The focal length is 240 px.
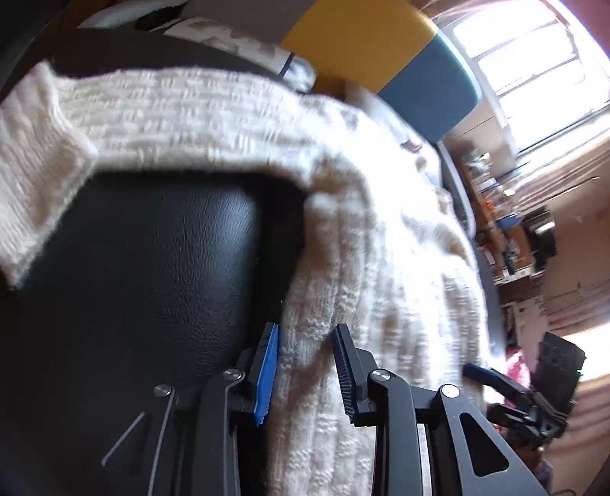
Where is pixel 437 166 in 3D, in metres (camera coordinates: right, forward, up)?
(0.536, 0.770, 0.406)

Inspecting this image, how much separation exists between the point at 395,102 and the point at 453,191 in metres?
0.404

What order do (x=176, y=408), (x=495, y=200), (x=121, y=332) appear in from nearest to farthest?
(x=176, y=408) → (x=121, y=332) → (x=495, y=200)

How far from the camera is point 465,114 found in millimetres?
668

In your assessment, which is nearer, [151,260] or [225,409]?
[225,409]

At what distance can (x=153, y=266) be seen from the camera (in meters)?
0.116

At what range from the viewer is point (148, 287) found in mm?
111

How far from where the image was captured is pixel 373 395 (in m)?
0.075

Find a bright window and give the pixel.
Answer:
(533,69)

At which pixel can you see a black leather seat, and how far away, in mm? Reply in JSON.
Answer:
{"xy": [152, 267], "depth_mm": 115}

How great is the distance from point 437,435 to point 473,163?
149.8cm

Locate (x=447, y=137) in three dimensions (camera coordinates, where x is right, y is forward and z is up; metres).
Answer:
(0.829, 1.021, 0.753)

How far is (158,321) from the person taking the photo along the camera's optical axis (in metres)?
0.108

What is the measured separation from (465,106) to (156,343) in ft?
3.850

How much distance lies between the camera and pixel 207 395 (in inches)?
2.55

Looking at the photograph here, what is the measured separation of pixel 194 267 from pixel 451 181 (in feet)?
3.162

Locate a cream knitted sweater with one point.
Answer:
(381, 248)

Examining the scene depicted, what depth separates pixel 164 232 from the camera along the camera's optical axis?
126 millimetres

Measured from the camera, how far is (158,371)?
98 mm

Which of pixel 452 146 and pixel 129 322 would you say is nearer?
pixel 129 322
